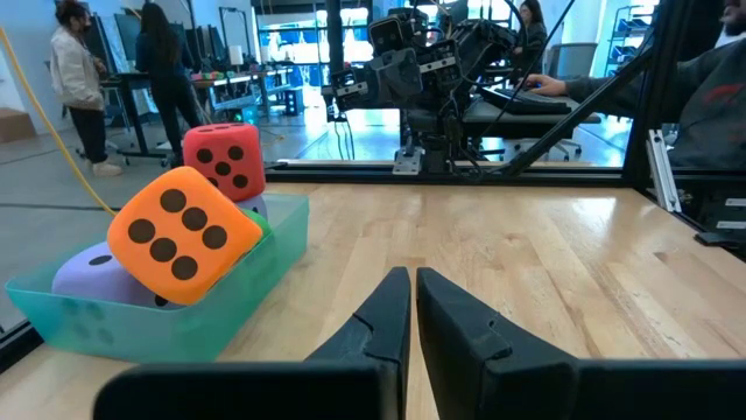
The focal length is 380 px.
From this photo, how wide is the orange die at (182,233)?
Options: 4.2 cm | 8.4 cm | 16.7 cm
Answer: 8.4 cm
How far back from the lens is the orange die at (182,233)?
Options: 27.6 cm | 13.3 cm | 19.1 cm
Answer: 27.6 cm
